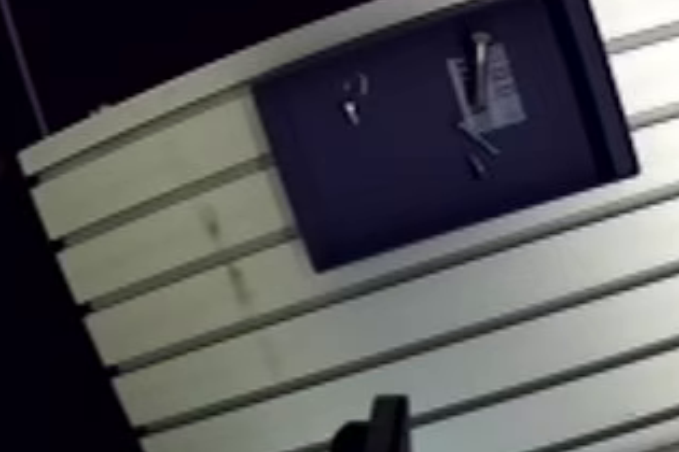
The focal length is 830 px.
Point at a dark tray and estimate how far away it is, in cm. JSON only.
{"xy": [384, 184], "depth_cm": 51.5}
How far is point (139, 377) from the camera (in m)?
0.564
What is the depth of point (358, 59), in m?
0.493
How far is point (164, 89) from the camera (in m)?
0.505
